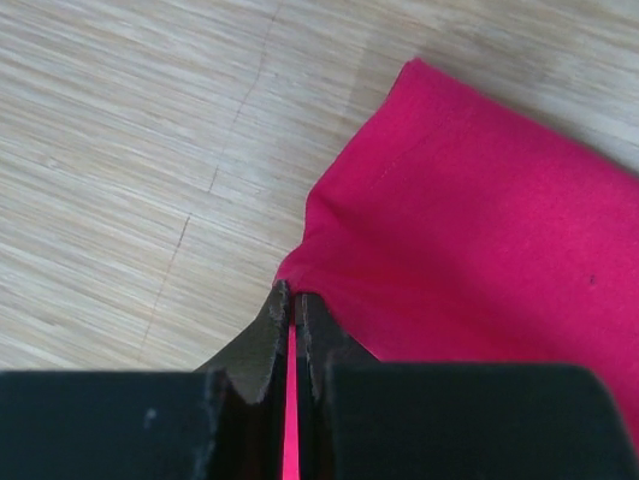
please estimate depth for the surface at (462,19)
No need to be exact.
0.14 m
does the camera sit more than 0.4 m from the surface at (273,236)
nope
What is the depth value of the surface at (468,178)? No need to be exact.
0.15 m
What is the depth value of the surface at (629,297)? No need to be exact.
0.16 m
Looking at this photo, what's the depth of the surface at (510,150)? No need to be exact.
0.15 m
